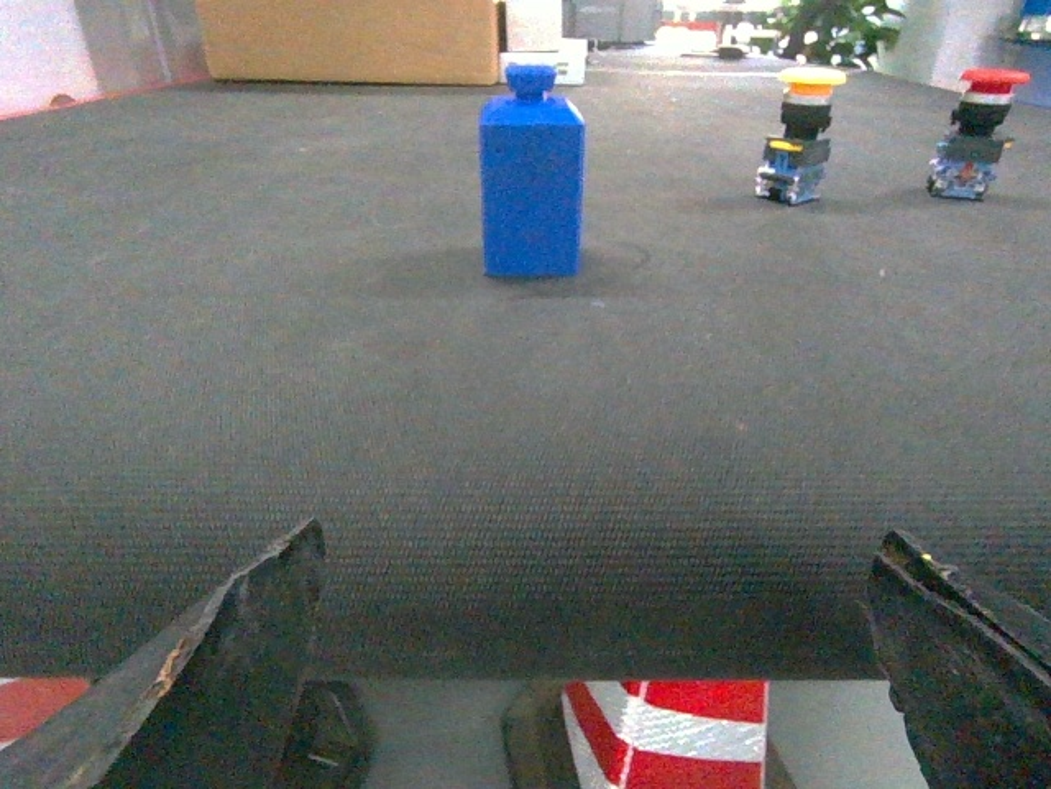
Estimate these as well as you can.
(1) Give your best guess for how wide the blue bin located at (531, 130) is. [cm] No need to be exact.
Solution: ~4 centimeters.
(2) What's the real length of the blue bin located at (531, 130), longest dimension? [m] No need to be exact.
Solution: ~0.09 meters.
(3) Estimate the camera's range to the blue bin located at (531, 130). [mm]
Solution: ~282 millimeters.
